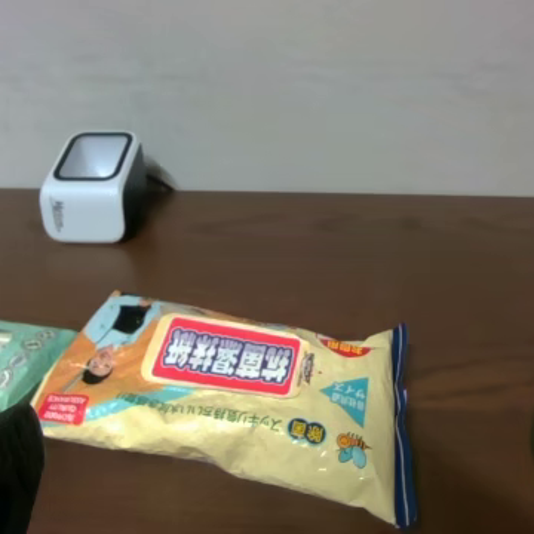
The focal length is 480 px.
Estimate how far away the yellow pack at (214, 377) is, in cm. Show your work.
True span ~ 19.9 cm
Edge pixels: (74, 342), (404, 426)
Span in the image = sqrt((404 - 74)**2 + (426 - 342)**2) = 341 px
Depth = focal length * true span / span in the image = 480 * 19.9 / 341 = 28.0 cm
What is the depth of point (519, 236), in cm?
48.8
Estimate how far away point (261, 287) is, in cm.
42.6
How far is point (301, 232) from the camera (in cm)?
51.1
